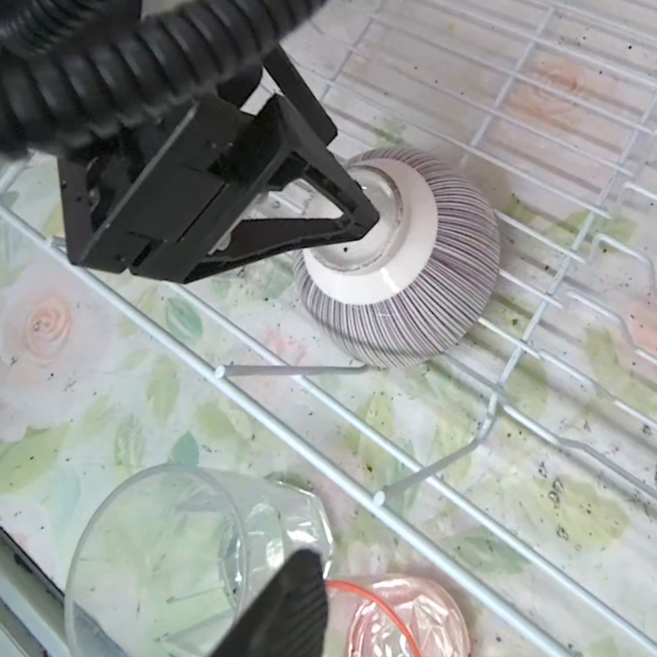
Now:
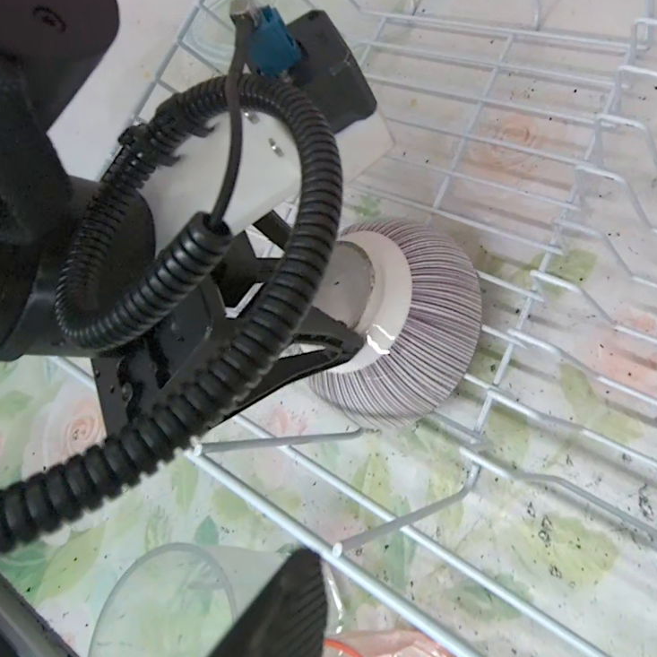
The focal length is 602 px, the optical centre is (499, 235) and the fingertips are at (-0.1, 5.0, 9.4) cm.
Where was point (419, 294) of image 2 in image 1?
[441, 235]
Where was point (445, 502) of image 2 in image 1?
[456, 454]
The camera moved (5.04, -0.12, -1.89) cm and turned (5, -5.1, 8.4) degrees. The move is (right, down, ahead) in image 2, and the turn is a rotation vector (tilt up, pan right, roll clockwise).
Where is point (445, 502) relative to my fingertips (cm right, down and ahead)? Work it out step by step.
In image 1: (456, 454)
Lens distortion: small
With the camera's turn undone = (456, 454) rotated by (-5, 5.1, -8.4) degrees = (546, 516)
Disparity in x = 546 - 445 = 101 px
Pixels from centre = 546 - 499 = 47 px
Depth = (focal length * move right - pixels from centre * move ahead) / disparity = (602 * 5.04 - 47 * (-1.89)) / 101 = (3034.08 - (-88.83)) / 101 = 3122.91 / 101 = 30.9 cm
Right of the camera: about -2.7 cm
Down from the camera: about 12.8 cm
From the fingertips = (right, down, depth) - fingertips = (-2.7, 12.8, 30.9) - (-0.1, 5.0, 9.4) = (-2.6, 7.8, 21.5) cm
If I closed now, would that point be between the fingertips? no
